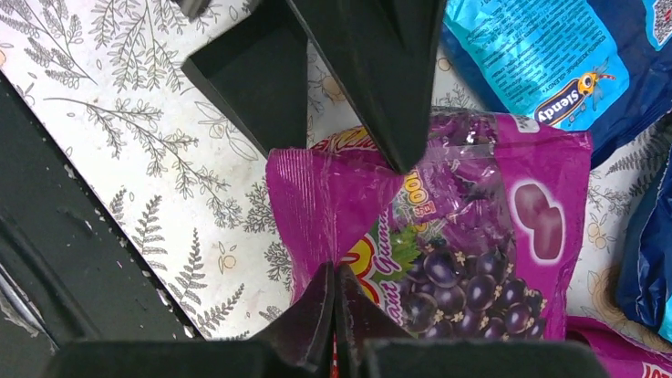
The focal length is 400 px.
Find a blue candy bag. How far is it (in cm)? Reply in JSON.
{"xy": [584, 64], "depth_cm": 22.8}
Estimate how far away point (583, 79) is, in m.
0.228
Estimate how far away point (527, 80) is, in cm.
22.7
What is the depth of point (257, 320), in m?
0.236
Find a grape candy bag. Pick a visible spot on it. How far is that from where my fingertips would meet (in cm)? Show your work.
Where the fingertips would meet: pixel (335, 272), depth ≈ 14.9 cm
Grape candy bag: pixel (455, 235), depth ≈ 14.3 cm
Forward = object depth - fingertip depth = 14.3 - 14.9 = -0.6 cm
Right of the fingertips ≈ 4.4 cm
Down from the fingertips ≈ -1.4 cm
Total distance = √(forward² + right² + down²) = √((-0.6)² + 4.4² + (-1.4)²) = 4.7 cm
